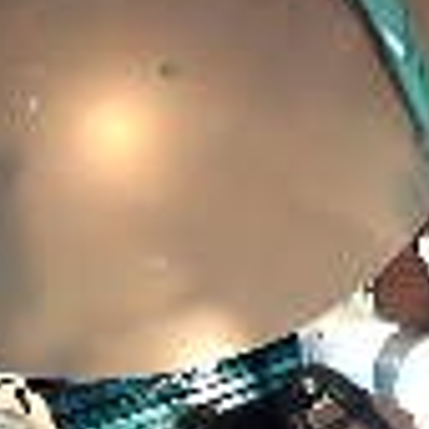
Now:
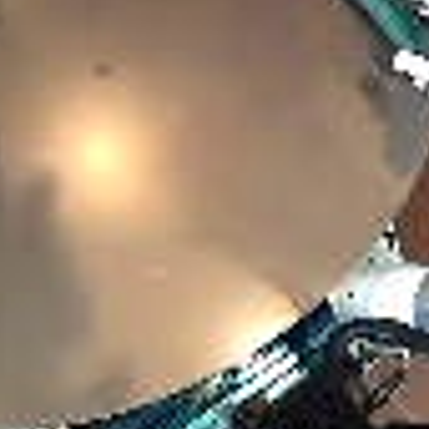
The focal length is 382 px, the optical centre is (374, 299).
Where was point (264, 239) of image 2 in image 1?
[259, 262]
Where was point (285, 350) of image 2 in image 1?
[246, 368]
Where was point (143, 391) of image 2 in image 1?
[104, 368]
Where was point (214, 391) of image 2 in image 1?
[170, 388]
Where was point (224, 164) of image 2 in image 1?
[244, 185]
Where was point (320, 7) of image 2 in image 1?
[365, 72]
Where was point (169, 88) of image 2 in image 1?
[216, 104]
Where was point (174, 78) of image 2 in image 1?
[223, 96]
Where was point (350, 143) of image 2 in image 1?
[357, 199]
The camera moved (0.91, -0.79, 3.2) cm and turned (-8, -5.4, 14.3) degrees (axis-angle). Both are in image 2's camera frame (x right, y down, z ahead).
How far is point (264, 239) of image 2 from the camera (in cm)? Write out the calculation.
Same point in image 1: (259, 262)
Lens distortion: small
Corrected for the turn = (259, 262) rotated by (8, 5.4, -14.3) degrees = (283, 234)
Disparity in x = 283 - 264 = 19 px
Pixels from centre = 283 - 374 = -91 px
Depth = (focal length * move right - pixels from centre * move ahead) / disparity = (382 * 0.91 - (-91) * 3.2) / 19 = (347.62 - (-291.2)) / 19 = 638.82 / 19 = 33.6 cm
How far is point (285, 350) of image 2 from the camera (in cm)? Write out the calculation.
Same point in image 1: (246, 368)
Lens distortion: too large to triangulate
Depth by eye ~ 46.6 cm
